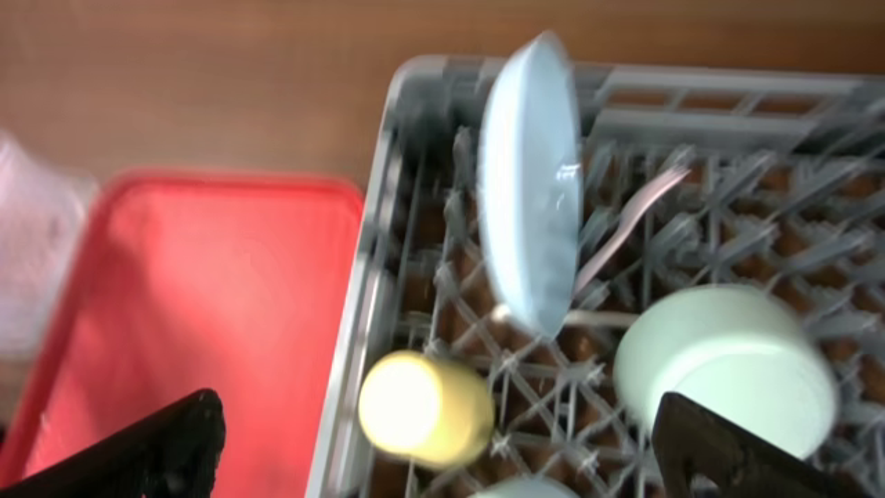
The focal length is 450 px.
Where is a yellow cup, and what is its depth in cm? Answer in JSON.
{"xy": [423, 408], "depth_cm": 26.2}
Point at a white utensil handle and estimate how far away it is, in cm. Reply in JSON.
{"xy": [629, 228], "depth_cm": 32.1}
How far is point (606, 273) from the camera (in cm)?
36.6
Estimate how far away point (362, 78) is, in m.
0.48
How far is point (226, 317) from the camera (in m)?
0.41
